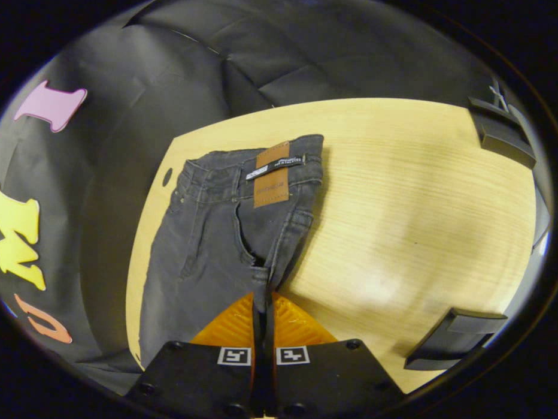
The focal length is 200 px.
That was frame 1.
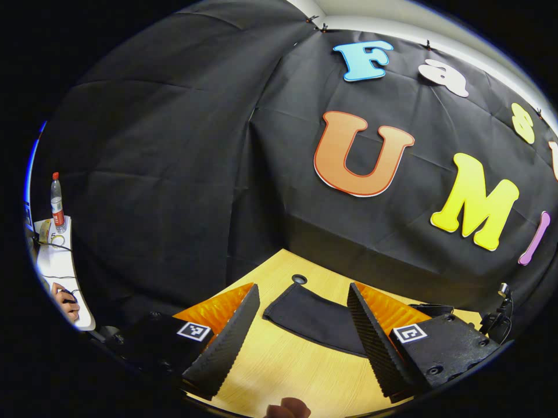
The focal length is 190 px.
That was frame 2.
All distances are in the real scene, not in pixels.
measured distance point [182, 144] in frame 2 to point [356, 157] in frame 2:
0.571 metres
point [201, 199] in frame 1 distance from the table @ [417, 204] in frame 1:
0.250 metres
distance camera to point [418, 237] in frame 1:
0.108 metres
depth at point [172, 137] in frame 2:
0.496 metres
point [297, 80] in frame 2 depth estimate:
0.570 metres
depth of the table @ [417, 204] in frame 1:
0.115 metres
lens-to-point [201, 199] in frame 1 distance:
0.252 metres
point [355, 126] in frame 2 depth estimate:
0.521 metres
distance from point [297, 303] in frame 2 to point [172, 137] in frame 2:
0.676 metres
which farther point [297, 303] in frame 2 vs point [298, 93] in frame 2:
point [298, 93] in frame 2
